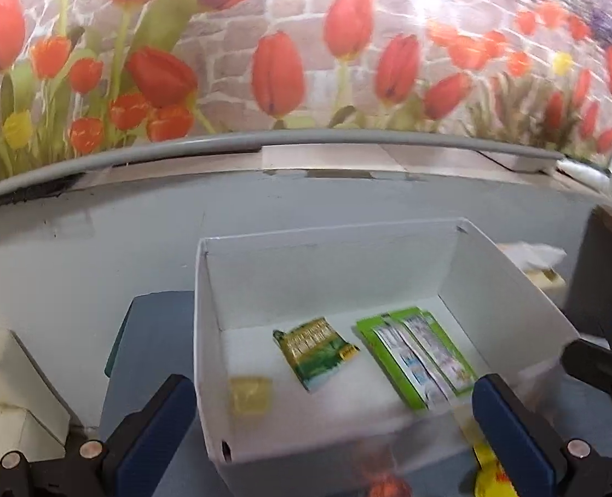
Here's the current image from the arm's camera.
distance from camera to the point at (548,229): 21 in
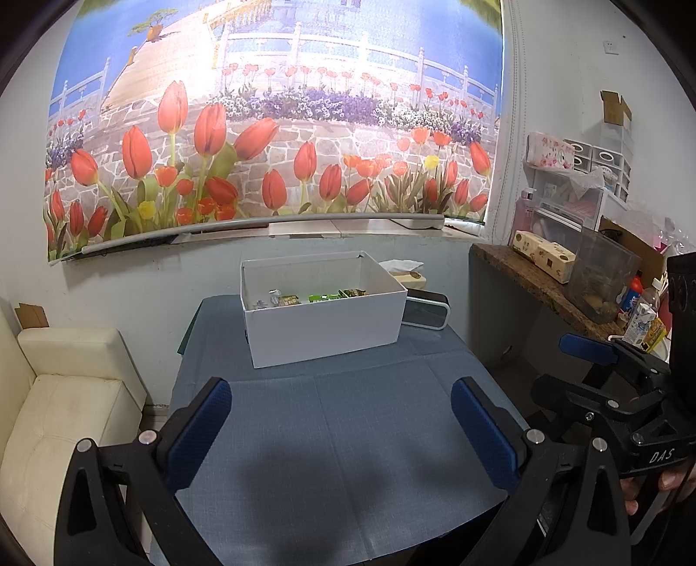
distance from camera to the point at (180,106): 16 in
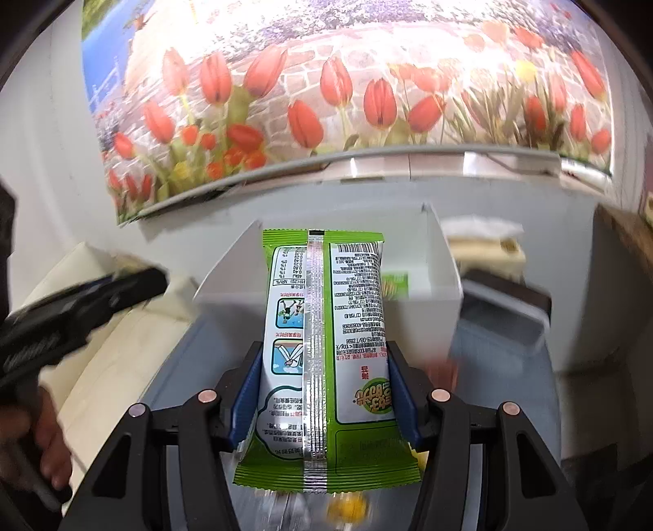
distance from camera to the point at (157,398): 12 in
